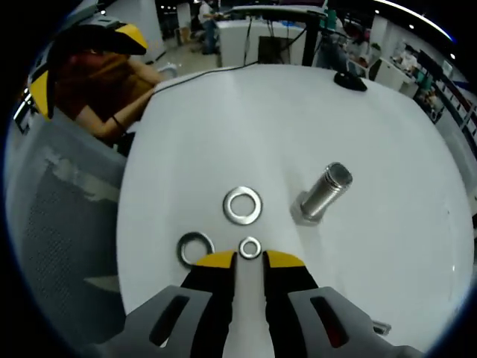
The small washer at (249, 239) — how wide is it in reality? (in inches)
0.7 in
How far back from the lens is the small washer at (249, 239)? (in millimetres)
128 mm
